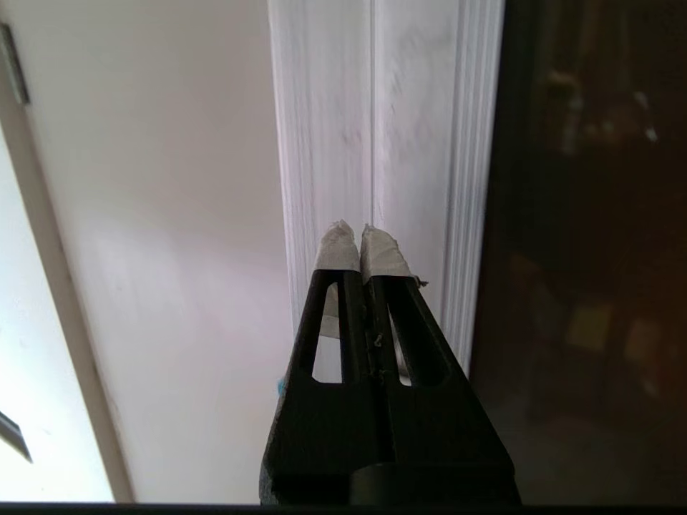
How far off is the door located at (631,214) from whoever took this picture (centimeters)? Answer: roughly 30.4 centimeters
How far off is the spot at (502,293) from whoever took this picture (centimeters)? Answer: roughly 36.9 centimeters
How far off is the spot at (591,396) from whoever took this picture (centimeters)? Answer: roughly 36.4 centimeters
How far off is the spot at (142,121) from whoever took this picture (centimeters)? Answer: roughly 51.0 centimeters
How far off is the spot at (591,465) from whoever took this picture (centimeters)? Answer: roughly 38.5 centimeters
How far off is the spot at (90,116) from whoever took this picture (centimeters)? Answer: roughly 56.2 centimeters
